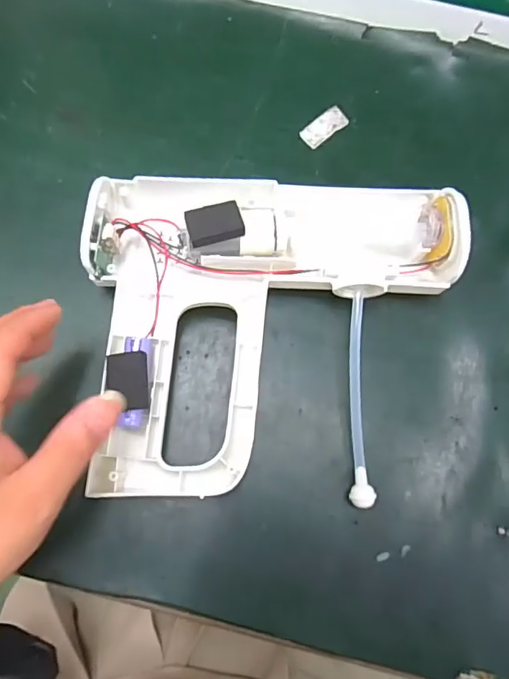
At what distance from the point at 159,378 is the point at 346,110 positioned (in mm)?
228

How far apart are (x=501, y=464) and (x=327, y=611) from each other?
133 mm

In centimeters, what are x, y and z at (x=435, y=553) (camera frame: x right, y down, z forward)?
(10.2, 12.1, 29.0)

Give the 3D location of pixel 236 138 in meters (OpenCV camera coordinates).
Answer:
(-0.012, -0.136, 0.341)

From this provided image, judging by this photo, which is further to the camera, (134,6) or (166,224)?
(134,6)

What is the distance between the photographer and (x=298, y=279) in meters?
0.30

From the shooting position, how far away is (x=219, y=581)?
27.5 cm

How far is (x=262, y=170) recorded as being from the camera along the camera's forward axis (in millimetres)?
340

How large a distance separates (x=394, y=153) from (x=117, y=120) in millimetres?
191

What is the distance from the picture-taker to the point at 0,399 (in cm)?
20.4

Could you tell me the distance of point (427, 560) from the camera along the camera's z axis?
0.29 meters

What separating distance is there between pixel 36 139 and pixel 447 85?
28.4 cm

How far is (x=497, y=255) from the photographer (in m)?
0.33

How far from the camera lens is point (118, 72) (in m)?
0.34

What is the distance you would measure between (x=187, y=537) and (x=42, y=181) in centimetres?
24.3

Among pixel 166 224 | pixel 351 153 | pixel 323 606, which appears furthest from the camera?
pixel 351 153

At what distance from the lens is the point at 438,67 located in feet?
1.17

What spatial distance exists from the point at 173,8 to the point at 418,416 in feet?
1.09

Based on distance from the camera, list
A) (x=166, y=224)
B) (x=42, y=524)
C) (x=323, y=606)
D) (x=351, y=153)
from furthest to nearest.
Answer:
(x=351, y=153) > (x=166, y=224) > (x=323, y=606) > (x=42, y=524)

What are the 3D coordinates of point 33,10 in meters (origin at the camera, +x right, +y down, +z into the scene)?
(-0.158, -0.235, 0.354)

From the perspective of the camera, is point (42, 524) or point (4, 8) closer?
point (42, 524)

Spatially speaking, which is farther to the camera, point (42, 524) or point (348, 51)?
point (348, 51)

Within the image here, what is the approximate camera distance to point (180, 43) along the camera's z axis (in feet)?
1.16
